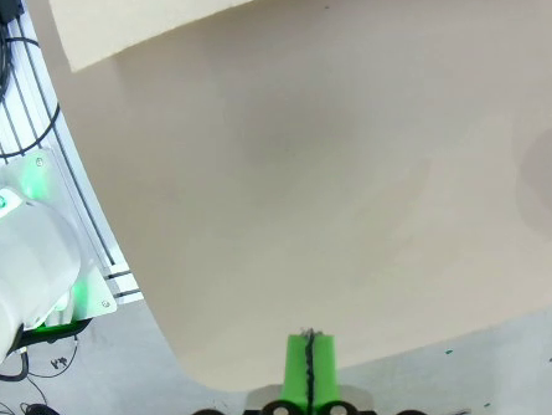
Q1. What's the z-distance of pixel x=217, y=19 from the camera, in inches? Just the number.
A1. 12.7

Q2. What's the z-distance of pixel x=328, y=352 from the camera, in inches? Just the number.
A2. 5.1

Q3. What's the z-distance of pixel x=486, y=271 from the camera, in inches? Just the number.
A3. 15.7

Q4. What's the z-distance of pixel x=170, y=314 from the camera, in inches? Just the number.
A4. 16.3

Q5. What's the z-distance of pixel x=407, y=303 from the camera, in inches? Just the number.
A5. 16.2

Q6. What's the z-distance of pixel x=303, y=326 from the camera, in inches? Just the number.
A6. 16.5

